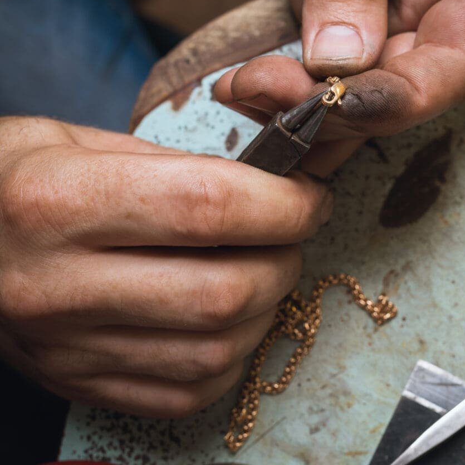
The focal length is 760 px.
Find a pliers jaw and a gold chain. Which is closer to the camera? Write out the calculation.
Pliers jaw: at (290, 133), depth ≈ 20.1 cm
Gold chain: at (301, 331), depth ≈ 26.3 cm
Compare the depths: 20.1 < 26.3
Closer: pliers jaw
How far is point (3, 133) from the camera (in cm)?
24.3
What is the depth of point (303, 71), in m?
0.221
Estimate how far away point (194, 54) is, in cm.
28.1
